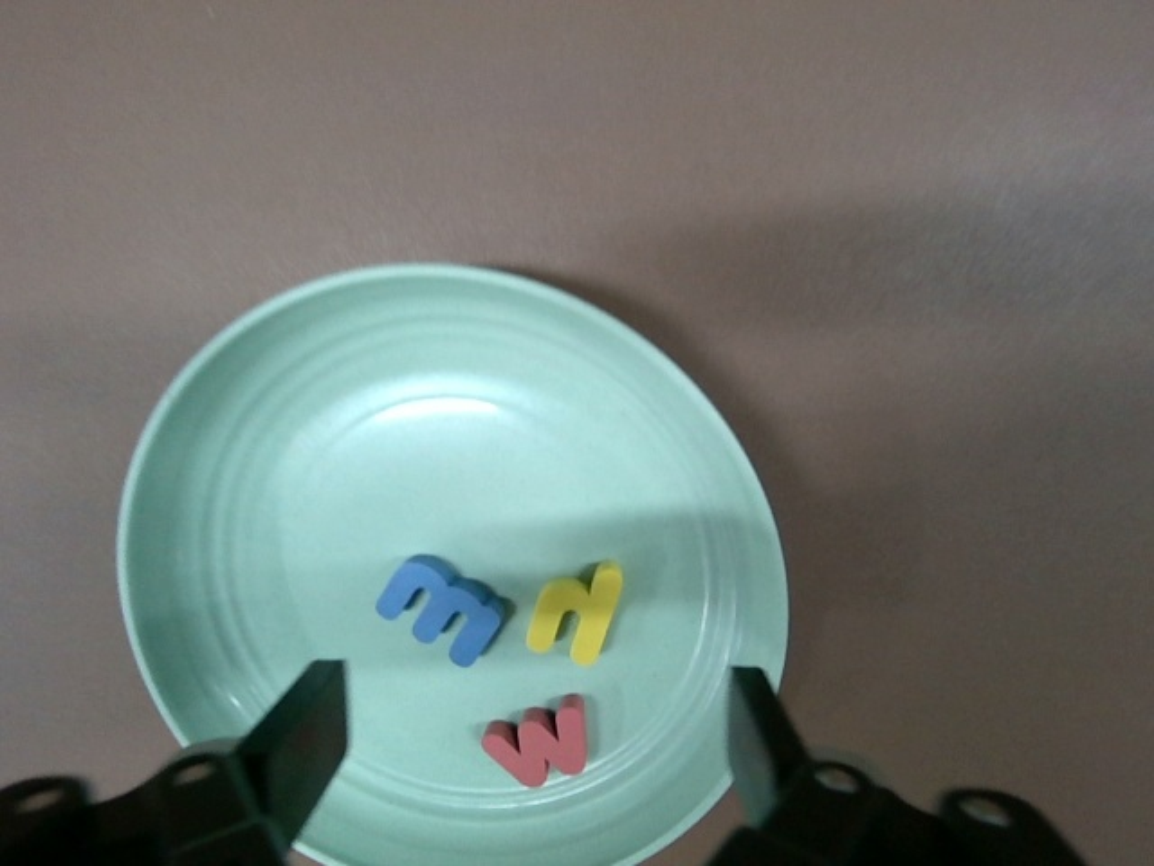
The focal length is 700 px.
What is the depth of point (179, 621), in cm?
22.3
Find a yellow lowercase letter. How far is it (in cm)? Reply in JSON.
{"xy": [579, 608], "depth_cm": 21.7}
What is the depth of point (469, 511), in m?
0.220
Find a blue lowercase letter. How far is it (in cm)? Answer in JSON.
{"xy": [440, 608], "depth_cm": 22.1}
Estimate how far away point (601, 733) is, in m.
0.230
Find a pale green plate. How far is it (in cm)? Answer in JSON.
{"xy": [215, 453], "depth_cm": 21.5}
